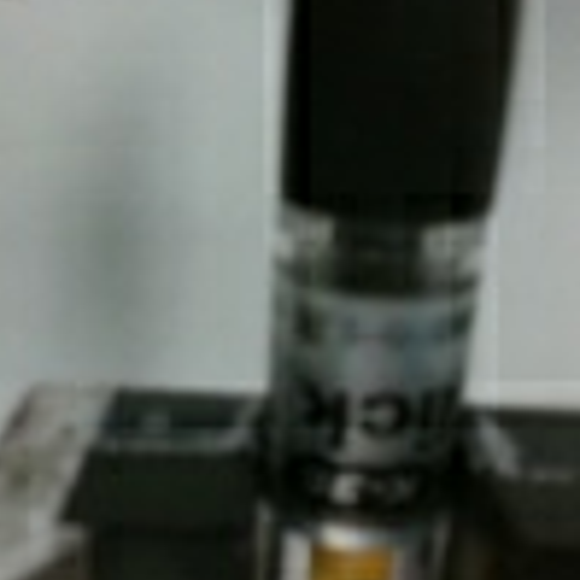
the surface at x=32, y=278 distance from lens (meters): 0.155
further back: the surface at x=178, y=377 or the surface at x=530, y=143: surface at x=178, y=377
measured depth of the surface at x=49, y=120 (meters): 0.142
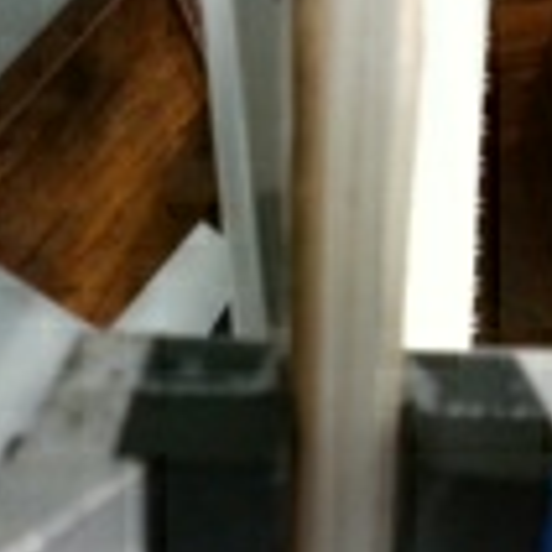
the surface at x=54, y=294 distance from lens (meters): 0.316
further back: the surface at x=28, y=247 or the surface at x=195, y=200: surface at x=195, y=200
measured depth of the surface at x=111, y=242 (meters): 0.326
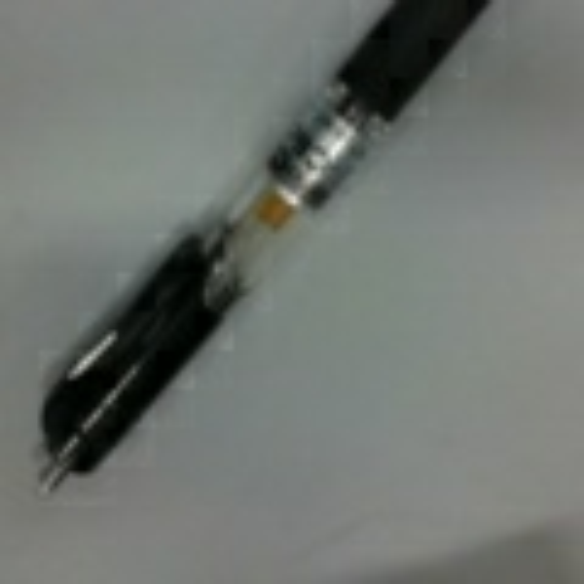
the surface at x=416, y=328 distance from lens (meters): 0.141
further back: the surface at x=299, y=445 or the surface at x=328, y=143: surface at x=299, y=445
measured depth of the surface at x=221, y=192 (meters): 0.130
